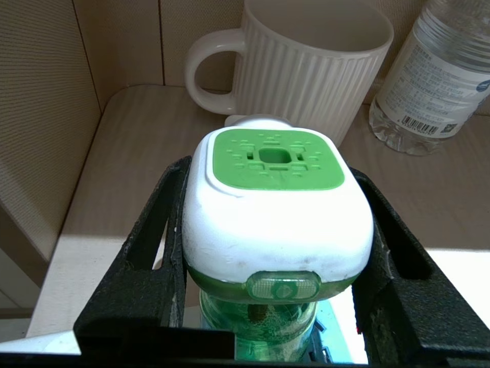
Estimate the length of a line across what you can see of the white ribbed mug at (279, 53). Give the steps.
Actual span ≈ 11.1 cm
Edge pixels: (205, 34), (374, 79)
Span in the image = √((374 - 205)² + (79 - 34)²) = 175 px
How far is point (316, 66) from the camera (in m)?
0.19
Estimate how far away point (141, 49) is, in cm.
27.5
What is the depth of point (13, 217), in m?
0.16
